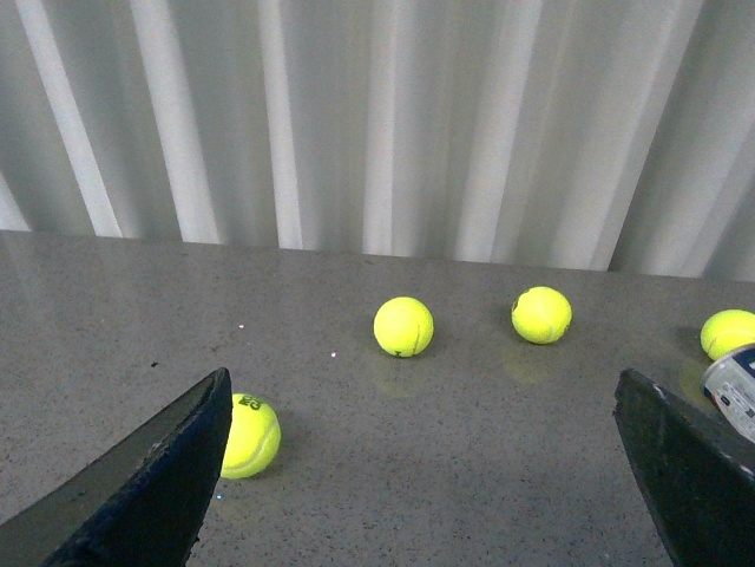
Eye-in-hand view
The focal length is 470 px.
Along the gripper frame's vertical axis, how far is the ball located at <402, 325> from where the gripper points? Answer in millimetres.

216mm down

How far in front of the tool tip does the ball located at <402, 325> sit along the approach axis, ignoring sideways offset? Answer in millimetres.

341mm

